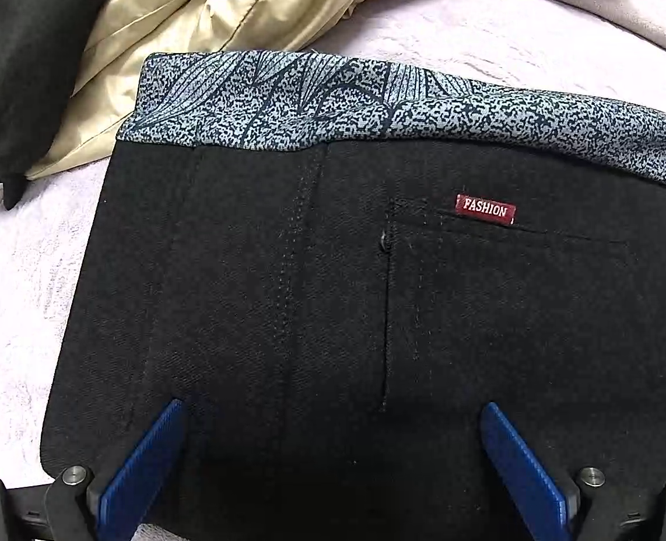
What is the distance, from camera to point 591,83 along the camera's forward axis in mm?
151

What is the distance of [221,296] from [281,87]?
0.309 ft

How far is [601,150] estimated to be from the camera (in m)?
0.12

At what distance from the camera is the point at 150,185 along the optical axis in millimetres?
142

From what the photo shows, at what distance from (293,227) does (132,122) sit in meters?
0.11

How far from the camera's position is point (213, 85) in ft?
0.48

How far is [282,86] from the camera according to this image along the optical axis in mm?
144

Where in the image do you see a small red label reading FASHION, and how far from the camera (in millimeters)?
(486, 209), 122 millimeters

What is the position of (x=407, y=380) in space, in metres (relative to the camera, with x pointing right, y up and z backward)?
(0.023, -0.034, -0.106)

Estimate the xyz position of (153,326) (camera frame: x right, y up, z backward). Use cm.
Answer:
(-6.7, -2.0, -12.1)

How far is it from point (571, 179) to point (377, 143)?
83 mm

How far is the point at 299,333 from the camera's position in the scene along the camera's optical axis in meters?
0.12

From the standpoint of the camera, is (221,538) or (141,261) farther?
(141,261)

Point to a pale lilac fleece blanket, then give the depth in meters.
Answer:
[505, 33], 0.165 meters

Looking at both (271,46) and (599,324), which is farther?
(271,46)

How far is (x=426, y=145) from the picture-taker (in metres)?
0.13

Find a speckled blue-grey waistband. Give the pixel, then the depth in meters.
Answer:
(388,114), 0.135 meters

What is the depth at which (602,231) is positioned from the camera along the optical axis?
114 millimetres

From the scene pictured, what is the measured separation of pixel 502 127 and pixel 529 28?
122 millimetres
